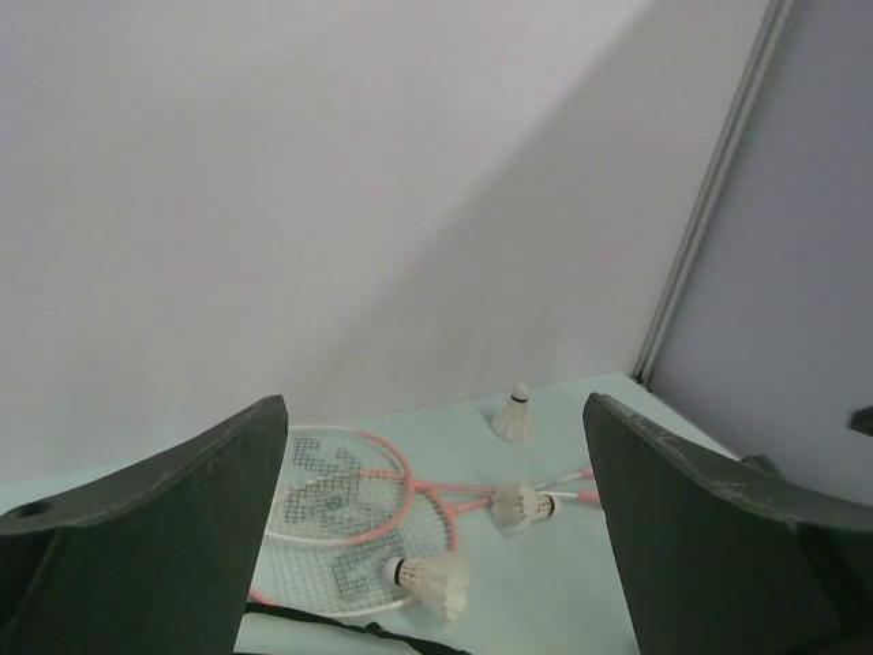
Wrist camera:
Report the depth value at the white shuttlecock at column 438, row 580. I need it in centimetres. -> 53.0 cm
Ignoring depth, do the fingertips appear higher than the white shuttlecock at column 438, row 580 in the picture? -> yes
